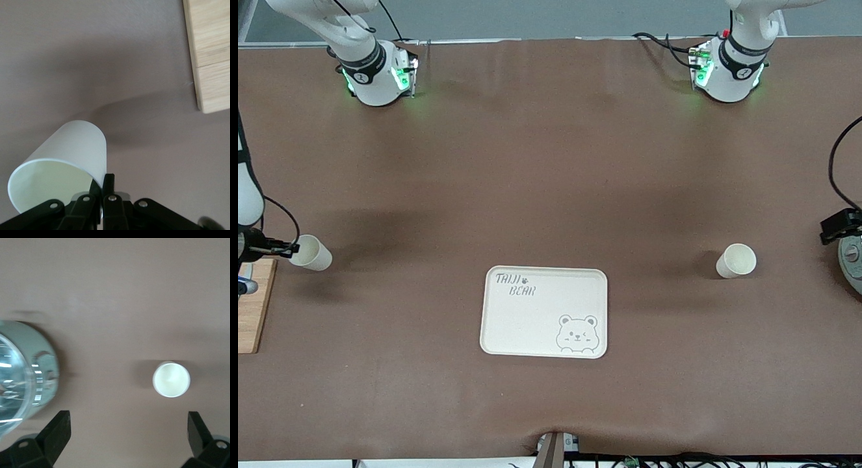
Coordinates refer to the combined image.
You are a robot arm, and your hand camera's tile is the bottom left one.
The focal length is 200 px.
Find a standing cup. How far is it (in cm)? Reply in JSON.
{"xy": [170, 379], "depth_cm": 45.5}
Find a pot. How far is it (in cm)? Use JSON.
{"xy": [11, 376], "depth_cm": 47.2}
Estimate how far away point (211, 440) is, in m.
0.11
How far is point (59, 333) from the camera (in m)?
0.51
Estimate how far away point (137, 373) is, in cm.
51.9
